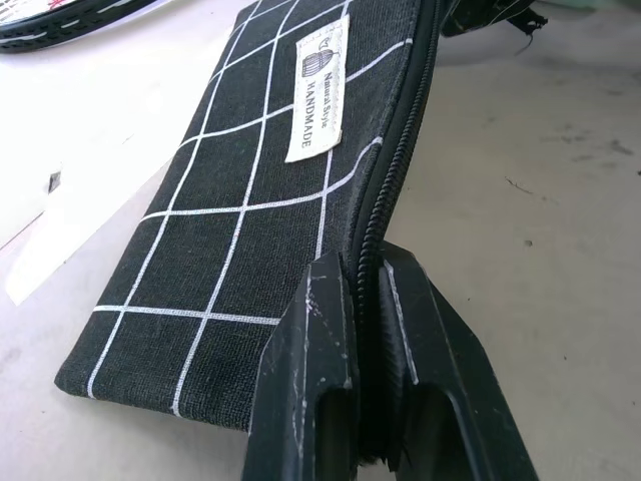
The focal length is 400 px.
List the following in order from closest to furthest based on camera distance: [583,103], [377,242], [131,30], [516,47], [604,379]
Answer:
[377,242], [604,379], [583,103], [516,47], [131,30]

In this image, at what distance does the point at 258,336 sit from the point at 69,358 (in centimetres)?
8.4

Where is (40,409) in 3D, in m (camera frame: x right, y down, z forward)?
(-0.098, 0.059, 0.136)

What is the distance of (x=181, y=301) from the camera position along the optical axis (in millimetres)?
132

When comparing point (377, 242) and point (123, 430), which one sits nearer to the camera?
point (377, 242)

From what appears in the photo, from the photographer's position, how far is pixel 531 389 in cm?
10.4

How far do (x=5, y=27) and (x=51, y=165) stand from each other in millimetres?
184

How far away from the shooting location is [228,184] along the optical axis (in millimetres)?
154

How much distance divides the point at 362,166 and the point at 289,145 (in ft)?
0.181

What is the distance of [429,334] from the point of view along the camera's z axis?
0.062 meters

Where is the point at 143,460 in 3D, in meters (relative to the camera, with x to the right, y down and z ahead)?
(-0.053, 0.065, 0.115)

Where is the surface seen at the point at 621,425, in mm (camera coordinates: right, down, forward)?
(73, 45, 95)

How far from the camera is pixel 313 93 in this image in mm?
148

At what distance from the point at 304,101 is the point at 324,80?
0.010 metres

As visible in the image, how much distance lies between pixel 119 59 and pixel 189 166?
17.1cm

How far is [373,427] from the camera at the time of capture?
0.068 meters

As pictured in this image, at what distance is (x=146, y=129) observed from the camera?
0.222 meters

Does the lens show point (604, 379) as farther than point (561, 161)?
No

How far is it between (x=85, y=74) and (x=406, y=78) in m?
0.273

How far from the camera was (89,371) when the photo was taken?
5.30 inches

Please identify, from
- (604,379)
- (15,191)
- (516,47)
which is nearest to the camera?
(604,379)

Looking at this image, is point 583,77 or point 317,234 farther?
point 583,77

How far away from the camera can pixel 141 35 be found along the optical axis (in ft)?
0.973
